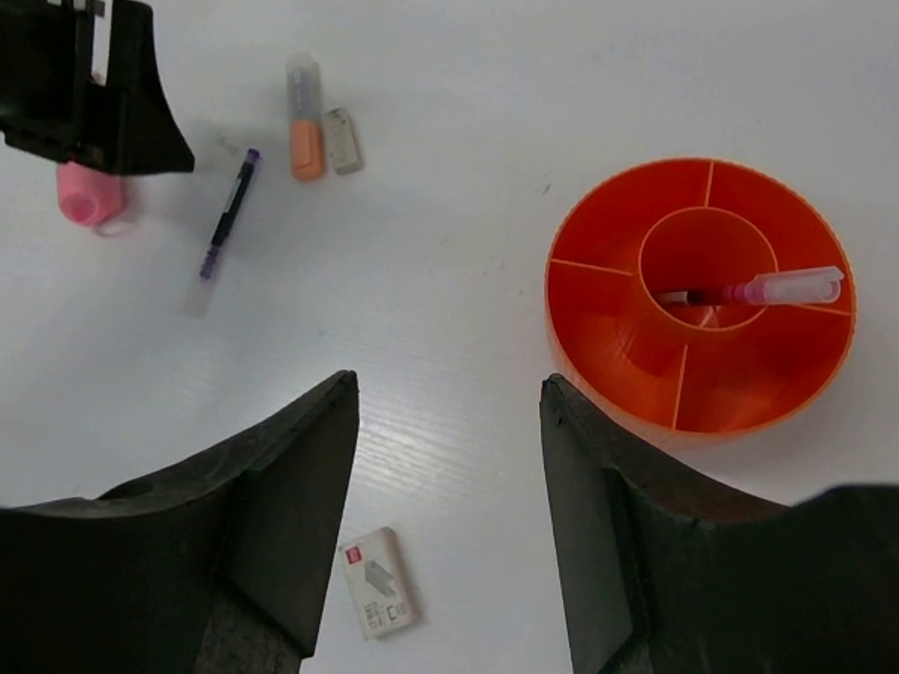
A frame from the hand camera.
<question>What's the spacing between the jaw tips and the pink eraser-like block at (89,193)? Tell me briefly.</question>
<answer>It measures 0.411 meters.</answer>
